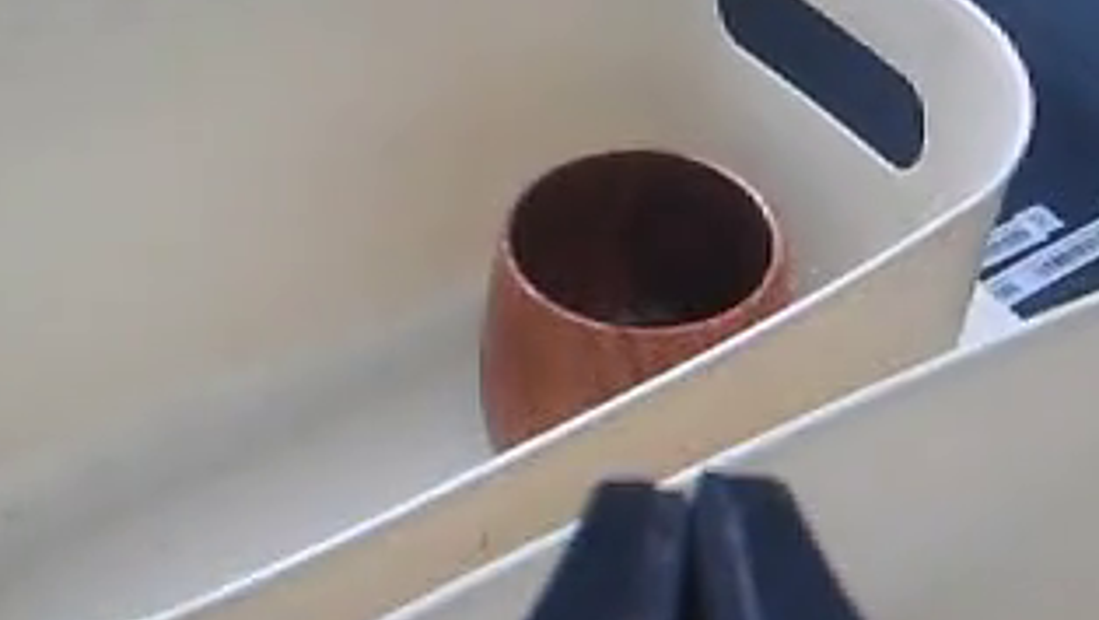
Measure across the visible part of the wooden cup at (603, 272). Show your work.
Actual size ≈ 7.2 cm
Edge pixels: (480, 337), (754, 195)
Size in pixels = sqrt((754 - 480)^2 + (337 - 195)^2) = 309 px
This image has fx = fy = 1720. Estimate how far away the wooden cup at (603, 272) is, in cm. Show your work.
Depth = focal length * actual size / size in pixels = 1720 * 7.2 / 309 = 40.1 cm
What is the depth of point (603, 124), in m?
0.462
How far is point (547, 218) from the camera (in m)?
0.403
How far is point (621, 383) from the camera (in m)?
0.362
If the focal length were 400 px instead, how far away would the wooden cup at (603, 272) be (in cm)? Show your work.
Depth = focal length * actual size / size in pixels = 400 * 7.2 / 309 = 9.3 cm
